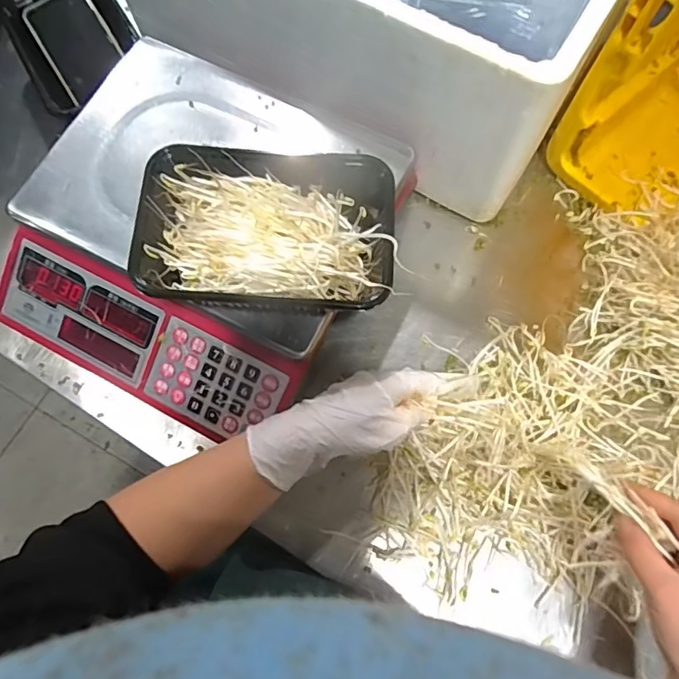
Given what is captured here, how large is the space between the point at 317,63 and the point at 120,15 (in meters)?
0.267

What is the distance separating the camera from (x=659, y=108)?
58.2 centimetres

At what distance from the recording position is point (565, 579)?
44.5 centimetres

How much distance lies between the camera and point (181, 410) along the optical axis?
460mm

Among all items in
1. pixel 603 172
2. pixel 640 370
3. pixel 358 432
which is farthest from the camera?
pixel 603 172

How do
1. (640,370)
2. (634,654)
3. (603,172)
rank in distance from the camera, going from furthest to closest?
1. (603,172)
2. (640,370)
3. (634,654)

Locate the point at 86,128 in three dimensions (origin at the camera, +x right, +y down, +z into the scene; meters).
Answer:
(-0.231, -0.192, 0.466)

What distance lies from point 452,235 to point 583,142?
15.7 centimetres

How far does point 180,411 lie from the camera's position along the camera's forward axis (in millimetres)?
461

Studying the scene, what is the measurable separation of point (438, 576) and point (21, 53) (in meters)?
0.687

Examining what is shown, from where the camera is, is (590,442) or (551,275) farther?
(551,275)

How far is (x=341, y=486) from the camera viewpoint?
471 millimetres

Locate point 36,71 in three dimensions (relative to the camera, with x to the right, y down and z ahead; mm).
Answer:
(-330, -291, 555)

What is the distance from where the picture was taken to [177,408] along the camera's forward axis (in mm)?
460

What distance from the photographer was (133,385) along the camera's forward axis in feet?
1.529

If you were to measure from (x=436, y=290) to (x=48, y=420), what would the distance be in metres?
1.185

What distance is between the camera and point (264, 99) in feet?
1.560

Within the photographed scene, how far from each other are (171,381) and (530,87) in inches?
14.67

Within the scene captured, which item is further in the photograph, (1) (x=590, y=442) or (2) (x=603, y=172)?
(2) (x=603, y=172)

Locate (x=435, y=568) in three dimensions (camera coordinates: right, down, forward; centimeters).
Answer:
(8.3, 19.9, 44.8)

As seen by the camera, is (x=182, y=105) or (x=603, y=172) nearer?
(x=182, y=105)

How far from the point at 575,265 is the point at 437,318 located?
15.4cm

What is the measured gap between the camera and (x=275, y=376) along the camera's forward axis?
43.2cm
